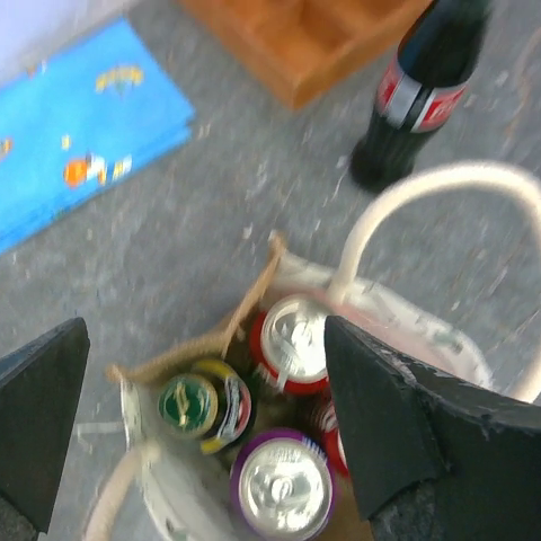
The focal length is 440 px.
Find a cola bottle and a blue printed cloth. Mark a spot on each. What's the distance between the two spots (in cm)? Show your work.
Cola bottle: pixel (423, 85), depth ≈ 30.3 cm
Blue printed cloth: pixel (80, 123), depth ≈ 48.2 cm
Gap across the image ≈ 29.3 cm
Depth gap = 48.2 - 30.3 = 17.9 cm
Total distance = sqrt(gap across the image^2 + depth gap^2) = sqrt(29.3^2 + 17.9^2) = 34.3 cm
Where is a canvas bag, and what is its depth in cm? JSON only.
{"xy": [185, 484], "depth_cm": 26.2}
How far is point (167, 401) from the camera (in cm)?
20.7
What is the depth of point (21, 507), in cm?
9.8
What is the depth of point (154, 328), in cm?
41.1
